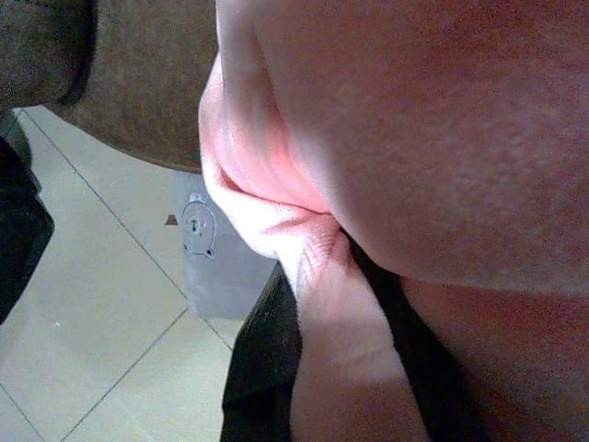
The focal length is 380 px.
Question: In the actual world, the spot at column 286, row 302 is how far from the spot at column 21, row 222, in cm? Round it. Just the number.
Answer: 89

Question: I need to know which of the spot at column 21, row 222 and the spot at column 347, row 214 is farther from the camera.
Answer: spot at column 21, row 222

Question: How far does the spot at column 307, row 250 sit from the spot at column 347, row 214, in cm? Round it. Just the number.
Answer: 1

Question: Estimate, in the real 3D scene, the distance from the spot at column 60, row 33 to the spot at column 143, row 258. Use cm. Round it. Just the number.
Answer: 54

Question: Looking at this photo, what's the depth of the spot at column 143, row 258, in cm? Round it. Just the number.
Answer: 74

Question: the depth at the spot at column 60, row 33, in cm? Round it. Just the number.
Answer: 26

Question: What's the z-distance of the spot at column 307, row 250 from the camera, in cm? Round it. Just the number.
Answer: 7

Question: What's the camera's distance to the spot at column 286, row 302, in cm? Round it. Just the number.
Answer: 7

